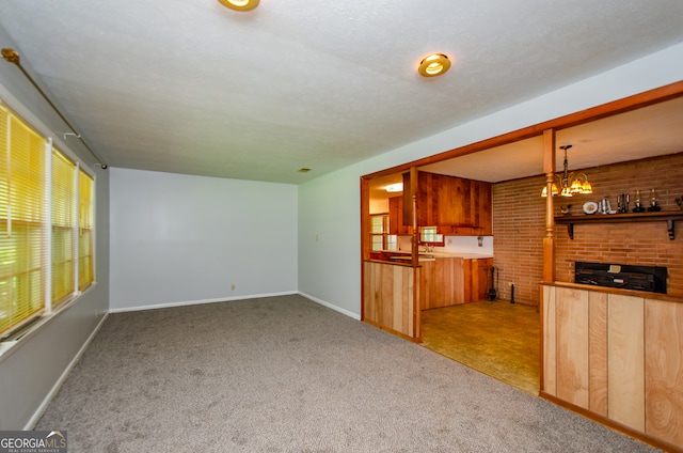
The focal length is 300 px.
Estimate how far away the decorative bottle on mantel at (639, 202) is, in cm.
411.5
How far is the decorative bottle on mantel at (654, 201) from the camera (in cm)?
400.0
